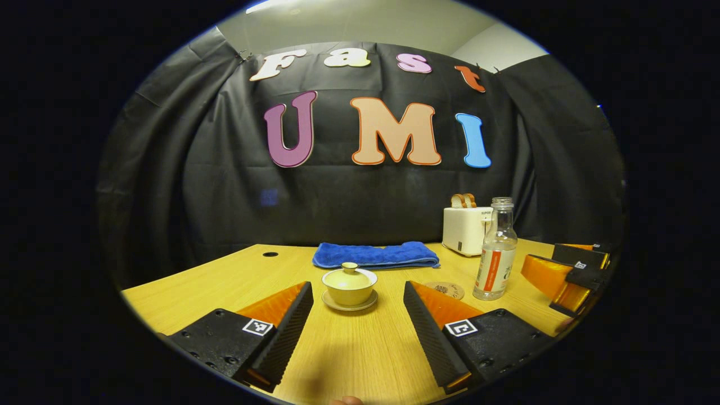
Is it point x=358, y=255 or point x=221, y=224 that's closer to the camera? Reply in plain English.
Point x=358, y=255 is nearer.
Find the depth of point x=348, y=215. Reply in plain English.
648 millimetres from the camera.
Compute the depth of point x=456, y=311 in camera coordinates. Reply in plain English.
It's roughly 84 millimetres from the lens.
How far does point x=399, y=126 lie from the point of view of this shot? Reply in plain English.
Maybe 586 millimetres.
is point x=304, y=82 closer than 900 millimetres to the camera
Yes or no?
Yes.
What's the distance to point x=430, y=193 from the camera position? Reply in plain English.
Point x=430, y=193 sits about 627 millimetres away.
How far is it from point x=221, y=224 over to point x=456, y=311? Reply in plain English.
Somewhere around 784 millimetres.
